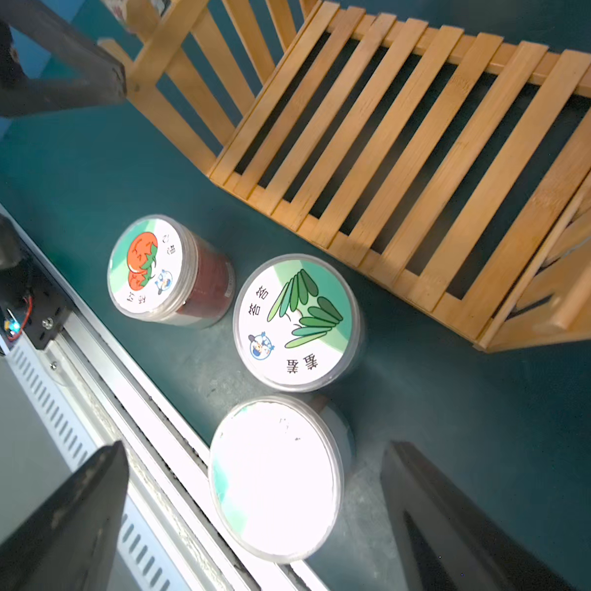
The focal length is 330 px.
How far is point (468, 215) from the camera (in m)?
0.253
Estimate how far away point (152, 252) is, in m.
0.275
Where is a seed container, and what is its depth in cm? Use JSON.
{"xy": [274, 492], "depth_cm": 19.2}
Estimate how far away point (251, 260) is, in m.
0.335
